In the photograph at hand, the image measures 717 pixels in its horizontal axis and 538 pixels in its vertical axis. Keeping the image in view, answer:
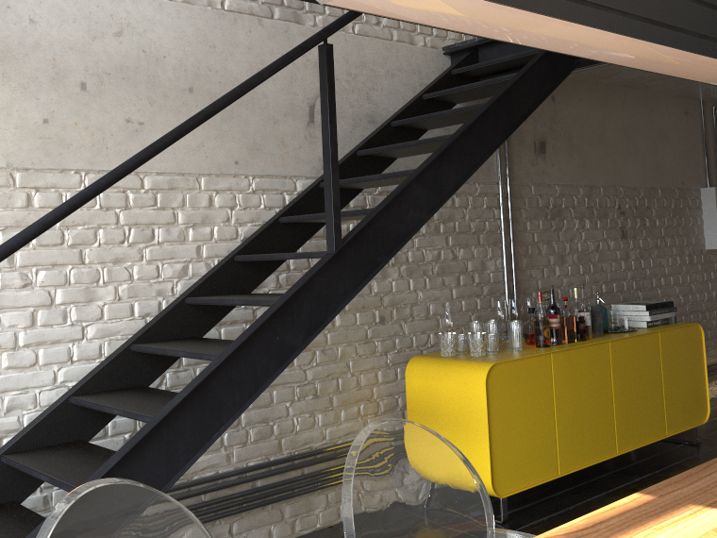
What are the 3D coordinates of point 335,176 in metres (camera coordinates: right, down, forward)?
(-0.09, -0.35, 3.10)

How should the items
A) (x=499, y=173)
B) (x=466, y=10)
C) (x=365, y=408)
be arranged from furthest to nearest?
(x=499, y=173), (x=365, y=408), (x=466, y=10)

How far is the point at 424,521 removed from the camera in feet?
6.31

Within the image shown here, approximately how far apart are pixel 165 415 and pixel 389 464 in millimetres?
965

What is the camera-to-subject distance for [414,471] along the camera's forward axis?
196 centimetres

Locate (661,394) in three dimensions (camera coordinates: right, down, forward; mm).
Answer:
(1837, 751, 5129)

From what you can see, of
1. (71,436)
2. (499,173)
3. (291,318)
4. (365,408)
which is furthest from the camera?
(499,173)

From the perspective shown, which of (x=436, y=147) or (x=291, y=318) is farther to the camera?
(x=436, y=147)

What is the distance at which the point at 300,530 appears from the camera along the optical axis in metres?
4.15

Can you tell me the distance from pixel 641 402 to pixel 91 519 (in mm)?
4067

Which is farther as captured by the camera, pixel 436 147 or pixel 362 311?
pixel 362 311

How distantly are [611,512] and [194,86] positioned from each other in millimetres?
2652

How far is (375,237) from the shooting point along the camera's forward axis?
10.7 ft

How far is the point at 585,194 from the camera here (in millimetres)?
5799

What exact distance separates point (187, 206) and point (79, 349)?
767 mm

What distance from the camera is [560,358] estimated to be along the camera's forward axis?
4467 millimetres

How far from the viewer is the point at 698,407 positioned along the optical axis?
5420 mm

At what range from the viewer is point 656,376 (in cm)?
509

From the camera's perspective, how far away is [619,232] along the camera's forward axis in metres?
6.07

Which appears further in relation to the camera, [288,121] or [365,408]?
[365,408]

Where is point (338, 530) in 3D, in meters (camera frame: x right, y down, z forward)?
(-0.10, 1.25, 4.19)

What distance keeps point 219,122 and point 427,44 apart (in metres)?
1.55

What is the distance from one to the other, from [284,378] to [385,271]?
0.85 m
